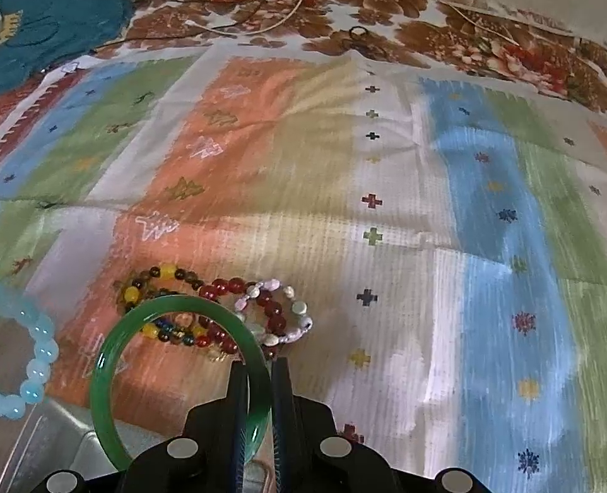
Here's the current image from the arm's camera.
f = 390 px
Prompt: closer one? the spot at pixel x=158, y=139 / the spot at pixel x=215, y=23
Response: The spot at pixel x=158, y=139.

Prompt: closer one? the spot at pixel x=396, y=116 / the spot at pixel x=81, y=259
Response: The spot at pixel x=81, y=259.

Prompt: closer one? the spot at pixel x=144, y=19 / the spot at pixel x=337, y=317
Response: The spot at pixel x=337, y=317.

Prompt: what is distance of the spot at pixel x=500, y=165 to the camera
Response: 424 mm.

